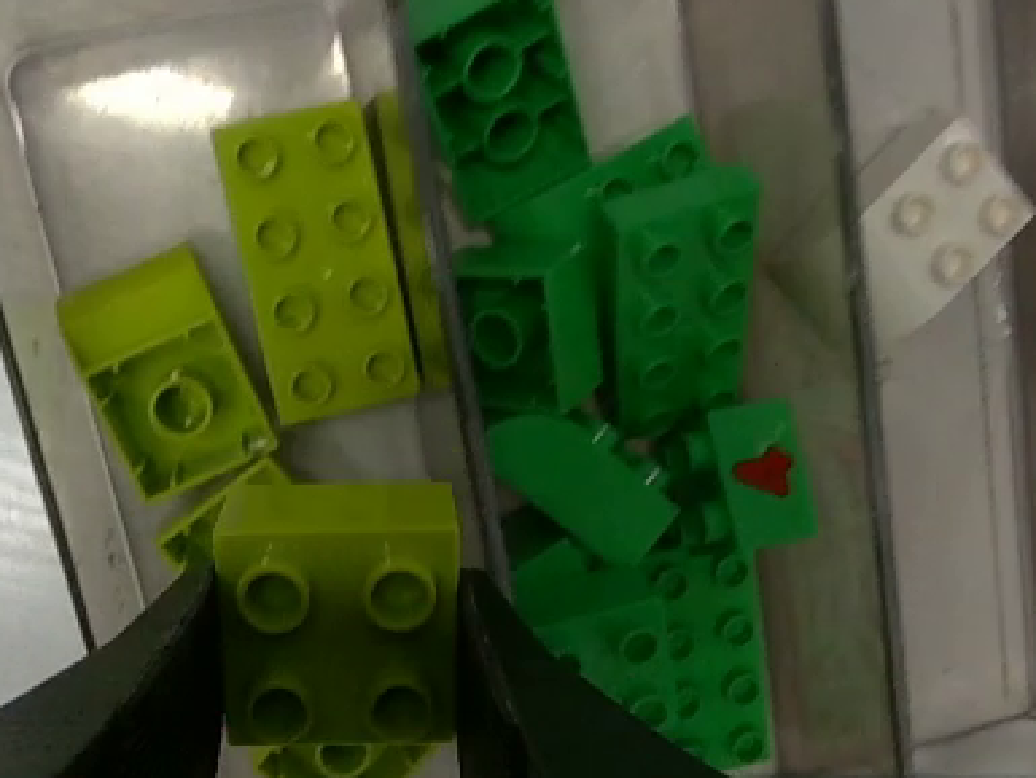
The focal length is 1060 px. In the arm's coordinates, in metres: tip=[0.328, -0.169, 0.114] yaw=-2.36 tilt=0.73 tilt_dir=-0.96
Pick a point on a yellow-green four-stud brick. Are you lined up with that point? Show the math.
Yellow-green four-stud brick: pixel (340, 612)
Going straight down, the gripper lands at: (341, 583)
Gap right in the picture ≈ -0.002 m
Gap up in the picture ≈ 0.001 m
Picture right, in the arm's axes = (cos(yaw), sin(yaw)) = (cos(-2.36), sin(-2.36)) = (-0.710, -0.704)
Picture up, in the arm's axes = (-sin(yaw), cos(yaw)) = (0.704, -0.710)
Move = gap right * picture right + gap up * picture up = -0.002 * (-0.710, -0.704) + 0.001 * (0.704, -0.710) = (0.002, 0.001) m
Target = tip + move = (0.328, -0.169) + (0.002, 0.001) = (0.330, -0.168) m
Length of the move = sqrt(0.002^2 + 0.001^2) = 0.002 m
Lined up (within 0.02 m)? 0.002 < 0.02, so yes
